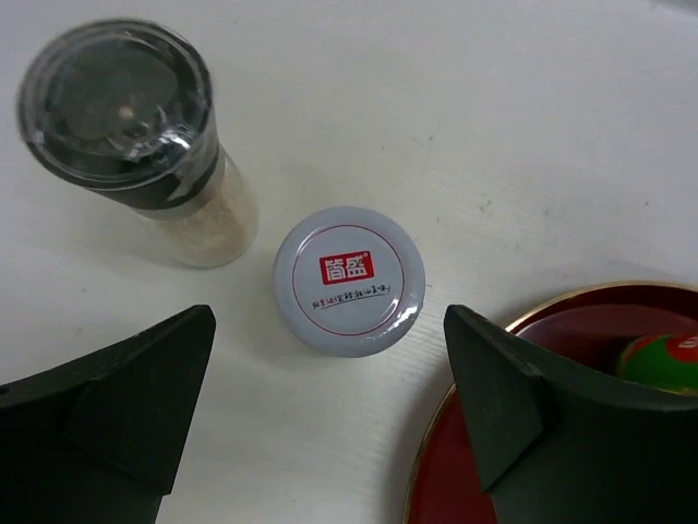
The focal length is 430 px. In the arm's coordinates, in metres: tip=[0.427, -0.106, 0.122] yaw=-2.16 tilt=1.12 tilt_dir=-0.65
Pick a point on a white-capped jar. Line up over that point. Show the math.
White-capped jar: pixel (349, 282)
Spot straight below the gripper: (324, 320)
Offset right in the image ≈ 0.009 m
Offset up in the image ≈ 0.015 m
Image right, in the arm's axes = (cos(yaw), sin(yaw)) = (cos(-2.16), sin(-2.16)) = (-0.556, -0.831)
Image up, in the arm's axes = (-sin(yaw), cos(yaw)) = (0.831, -0.556)
Move = offset right · image right + offset up · image up = 0.009 · (-0.556, -0.831) + 0.015 · (0.831, -0.556) = (0.007, -0.016) m
New position = tip + move = (0.427, -0.106) + (0.007, -0.016) = (0.434, -0.122) m
Length of the move = √(0.007² + (-0.016)²) = 0.017 m
Already lined up (within 0.02 m)? 0.017 < 0.02, so yes
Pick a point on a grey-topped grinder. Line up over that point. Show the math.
Grey-topped grinder: pixel (120, 109)
Spot straight below the gripper: (324, 320)
Offset right in the image ≈ -0.069 m
Offset up in the image ≈ 0.062 m
Image right, in the arm's axes = (cos(yaw), sin(yaw)) = (cos(-2.16), sin(-2.16)) = (-0.556, -0.831)
Image up, in the arm's axes = (-sin(yaw), cos(yaw)) = (0.831, -0.556)
Move = offset right · image right + offset up · image up = -0.069 · (-0.556, -0.831) + 0.062 · (0.831, -0.556) = (0.090, 0.023) m
New position = tip + move = (0.427, -0.106) + (0.090, 0.023) = (0.517, -0.083) m
Length of the move = √(0.090² + 0.023²) = 0.093 m
Already lined up (within 0.02 m)? 0.093 ≥ 0.02, so no
